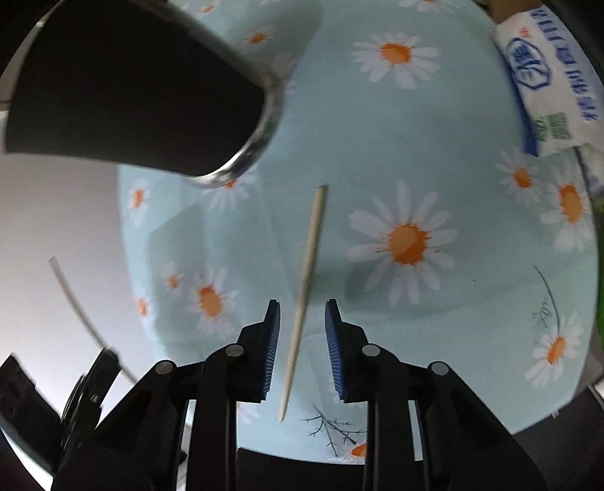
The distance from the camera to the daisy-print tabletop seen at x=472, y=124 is 9.5 centimetres.
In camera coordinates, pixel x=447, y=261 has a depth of 11.2 centimetres.
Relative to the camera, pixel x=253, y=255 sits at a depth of 16.1 centimetres.
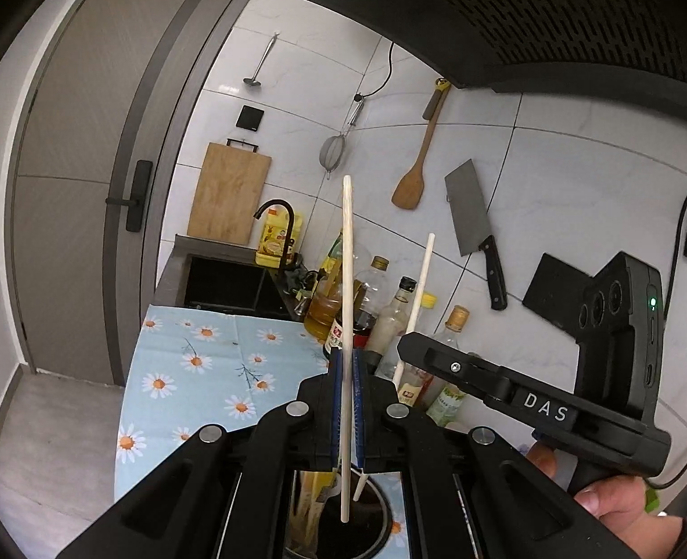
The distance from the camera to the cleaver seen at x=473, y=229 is 45.5 centimetres.
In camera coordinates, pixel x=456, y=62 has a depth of 39.7 centimetres.
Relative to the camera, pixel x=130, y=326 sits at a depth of 98.4 centimetres.
